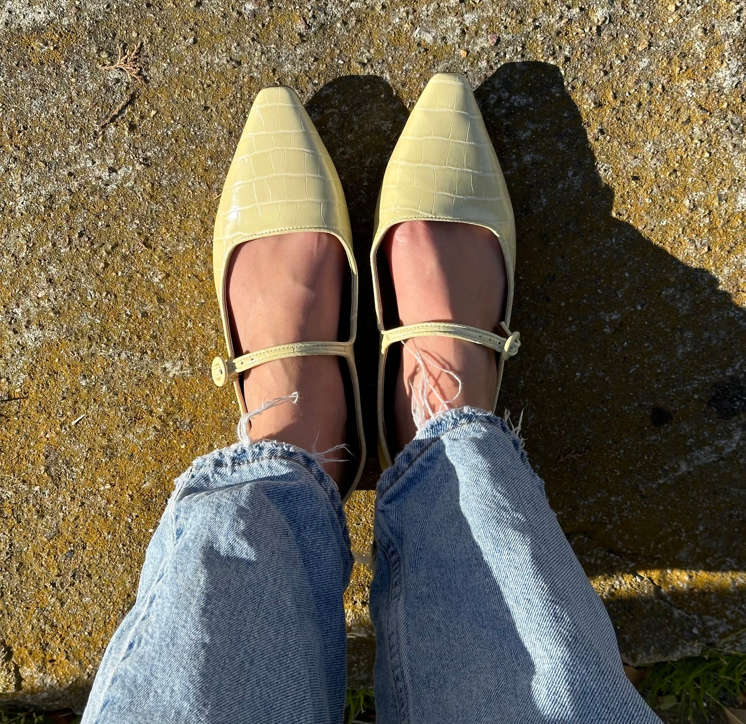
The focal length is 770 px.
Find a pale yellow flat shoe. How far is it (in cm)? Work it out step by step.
Pixel: (283, 206)
Endpoints: (268, 90), (346, 499)
Span in the image = sqrt((346 - 268)^2 + (499 - 90)^2) = 416 px
Real span ≈ 24.0 cm
Depth = focal length * real span / span in the image = 770 * 24.0 / 416 = 44.4 cm
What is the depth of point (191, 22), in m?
0.458
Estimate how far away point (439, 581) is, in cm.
33.4
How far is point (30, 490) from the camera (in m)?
0.457
